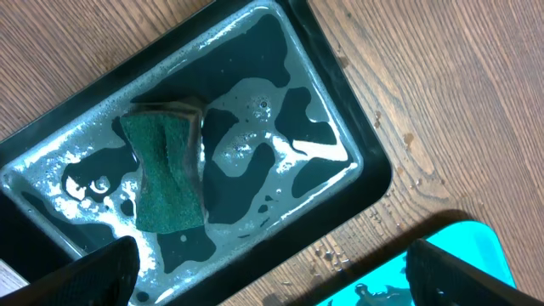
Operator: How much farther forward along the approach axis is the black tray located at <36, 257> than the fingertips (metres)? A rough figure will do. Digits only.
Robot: 0.08
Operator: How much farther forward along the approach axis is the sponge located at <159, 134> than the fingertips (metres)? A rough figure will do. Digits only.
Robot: 0.11
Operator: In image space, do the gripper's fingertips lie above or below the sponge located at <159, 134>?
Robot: below
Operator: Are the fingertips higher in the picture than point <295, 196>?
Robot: no
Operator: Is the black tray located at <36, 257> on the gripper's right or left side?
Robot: left
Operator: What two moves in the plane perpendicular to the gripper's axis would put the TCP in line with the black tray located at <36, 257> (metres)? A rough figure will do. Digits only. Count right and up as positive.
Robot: [-0.18, -0.09]
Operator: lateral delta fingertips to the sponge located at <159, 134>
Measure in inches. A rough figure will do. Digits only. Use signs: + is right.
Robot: -3
